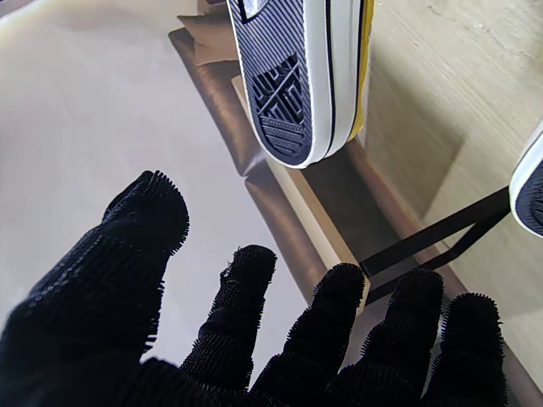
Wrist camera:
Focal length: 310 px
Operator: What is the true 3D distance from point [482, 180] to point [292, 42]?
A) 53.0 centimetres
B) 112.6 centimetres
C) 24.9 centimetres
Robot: C
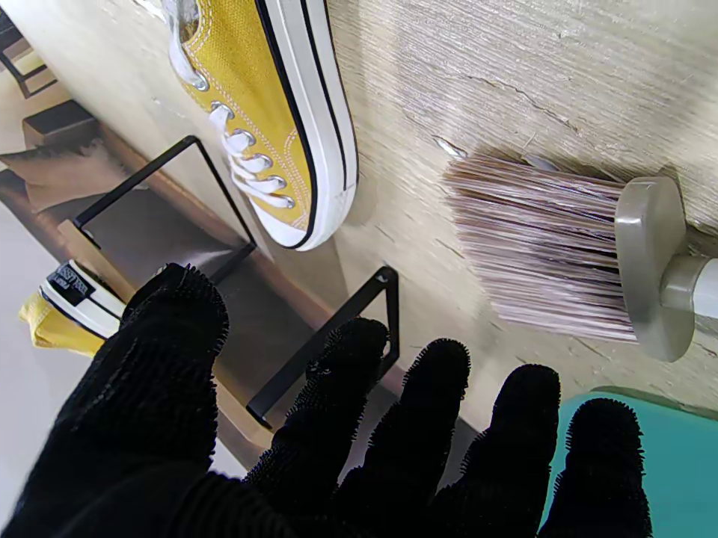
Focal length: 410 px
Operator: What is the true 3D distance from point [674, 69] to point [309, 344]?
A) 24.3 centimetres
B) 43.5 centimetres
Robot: A
